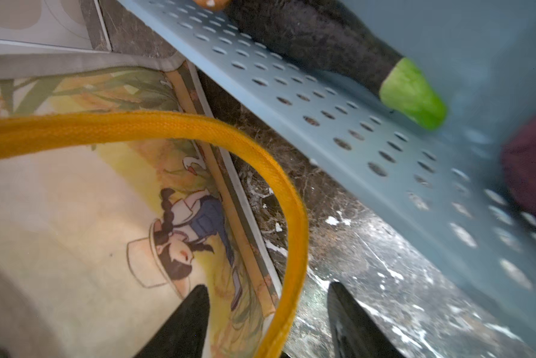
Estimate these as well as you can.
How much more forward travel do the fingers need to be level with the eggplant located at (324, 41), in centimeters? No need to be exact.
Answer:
Looks like 6 cm.
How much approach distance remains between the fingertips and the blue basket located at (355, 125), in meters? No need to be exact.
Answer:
I'd say 0.03 m.
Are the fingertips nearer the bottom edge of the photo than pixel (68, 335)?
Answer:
No.
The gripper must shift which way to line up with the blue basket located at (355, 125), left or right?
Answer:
Right!
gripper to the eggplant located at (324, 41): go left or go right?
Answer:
Right, no doubt.
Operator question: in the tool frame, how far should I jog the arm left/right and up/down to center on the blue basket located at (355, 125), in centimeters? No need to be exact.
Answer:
It's 4 cm right and 7 cm up.
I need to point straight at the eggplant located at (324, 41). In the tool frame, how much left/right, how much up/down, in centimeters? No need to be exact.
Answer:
Move the gripper 3 cm right and 10 cm up.
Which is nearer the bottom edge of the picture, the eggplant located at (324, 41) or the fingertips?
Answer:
The fingertips are closer to the bottom edge than the eggplant located at (324, 41).
